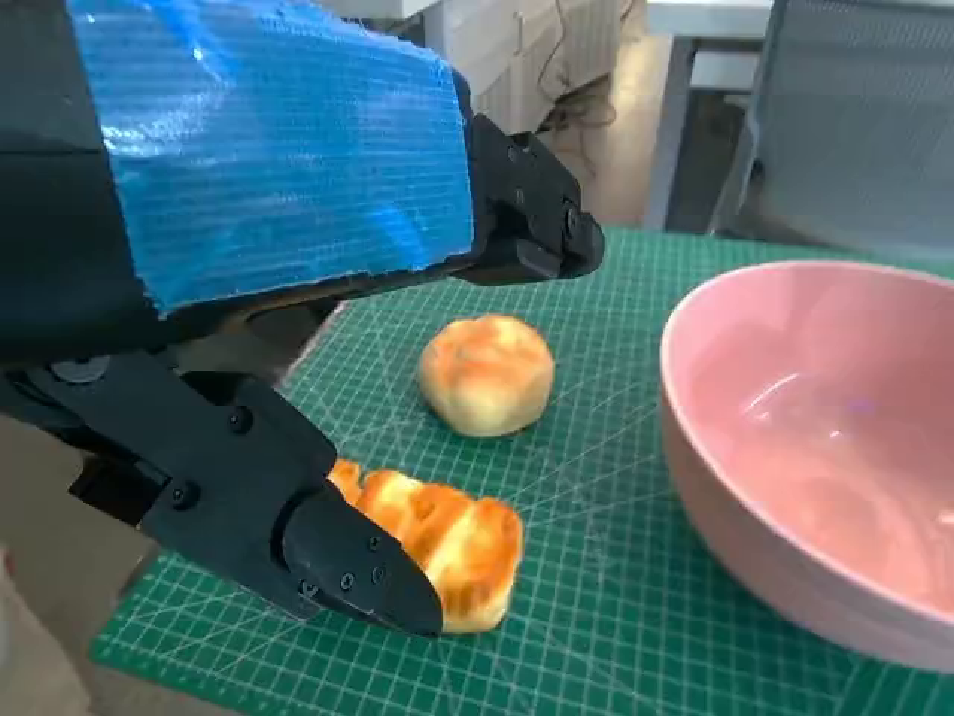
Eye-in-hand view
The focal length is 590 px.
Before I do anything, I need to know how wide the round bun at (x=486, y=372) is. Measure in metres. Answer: Around 0.078 metres
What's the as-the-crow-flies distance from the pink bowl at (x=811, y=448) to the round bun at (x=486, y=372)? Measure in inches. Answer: Around 7.2 inches
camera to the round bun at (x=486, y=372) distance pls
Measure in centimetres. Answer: Around 31.5 centimetres
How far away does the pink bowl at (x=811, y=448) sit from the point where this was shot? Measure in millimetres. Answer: Around 316 millimetres
